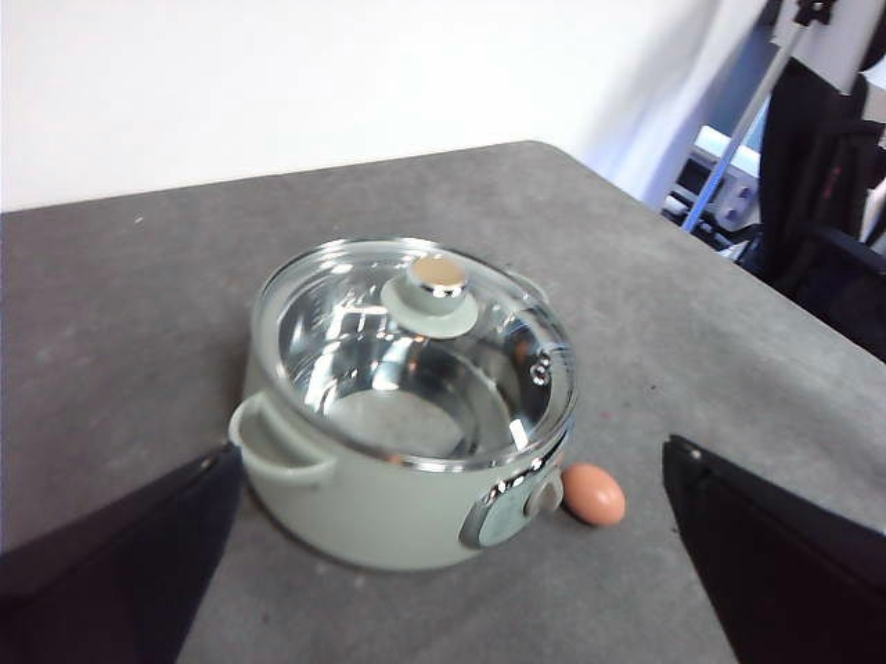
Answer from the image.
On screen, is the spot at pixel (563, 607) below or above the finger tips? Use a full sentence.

In the shot, the spot at pixel (563, 607) is below the finger tips.

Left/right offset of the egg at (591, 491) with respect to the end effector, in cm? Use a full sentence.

Relative to the jaws, the side-to-side position of the egg at (591, 491) is 11.5 cm to the right.

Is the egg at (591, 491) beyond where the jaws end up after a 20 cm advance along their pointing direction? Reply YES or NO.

YES

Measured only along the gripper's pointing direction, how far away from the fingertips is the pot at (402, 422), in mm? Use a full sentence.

To be level with the pot at (402, 422), the gripper must still advance 388 mm.

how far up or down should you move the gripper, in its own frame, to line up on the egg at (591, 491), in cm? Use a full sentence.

In the end effector's frame, the vertical correction needed to align with the egg at (591, 491) is 23.6 cm down.

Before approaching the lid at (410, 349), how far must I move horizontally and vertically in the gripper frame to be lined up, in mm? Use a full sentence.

To line the gripper up with the lid at (410, 349) in its own frame, it should move 39 mm to the left and 143 mm down.

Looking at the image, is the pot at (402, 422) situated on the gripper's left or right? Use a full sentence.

Relative to my fingers, the pot at (402, 422) is on my left.

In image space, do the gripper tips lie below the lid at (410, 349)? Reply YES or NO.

YES.

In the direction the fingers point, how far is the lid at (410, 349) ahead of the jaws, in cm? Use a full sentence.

Counting only the direction the gripper points, the lid at (410, 349) is ahead of the jaw tips by 41.7 cm.

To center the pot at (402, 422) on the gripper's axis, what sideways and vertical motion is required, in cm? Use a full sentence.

To center the pot at (402, 422) on the tool axis, the gripper moves 4.6 cm to the left and 20.3 cm down.

